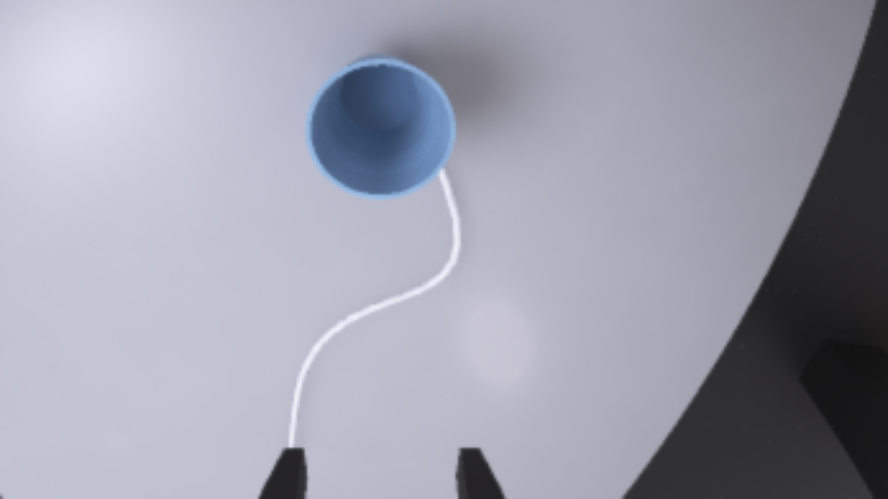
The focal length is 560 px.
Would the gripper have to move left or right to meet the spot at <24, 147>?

Left

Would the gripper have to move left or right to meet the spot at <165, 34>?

Left

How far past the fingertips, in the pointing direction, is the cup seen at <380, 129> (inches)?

12.2 inches

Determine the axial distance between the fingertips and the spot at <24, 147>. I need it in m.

0.310 meters

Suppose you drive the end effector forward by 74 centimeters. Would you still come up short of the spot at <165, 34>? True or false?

False

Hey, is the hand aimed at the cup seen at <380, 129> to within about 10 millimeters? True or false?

False

